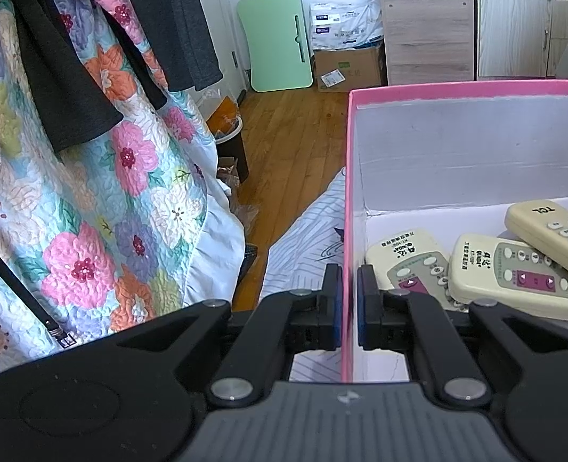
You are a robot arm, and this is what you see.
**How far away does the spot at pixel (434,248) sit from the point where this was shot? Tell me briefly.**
Looks like 9.9 inches.

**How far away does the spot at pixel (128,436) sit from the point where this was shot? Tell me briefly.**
Looks like 2.1 inches.

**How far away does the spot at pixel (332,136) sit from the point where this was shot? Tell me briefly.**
Looks like 69.8 inches.

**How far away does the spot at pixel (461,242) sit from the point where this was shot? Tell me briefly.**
Looks like 9.1 inches.

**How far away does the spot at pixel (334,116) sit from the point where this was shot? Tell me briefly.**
Looks like 74.7 inches.

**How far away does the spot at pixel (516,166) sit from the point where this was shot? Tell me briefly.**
Looks like 10.1 inches.

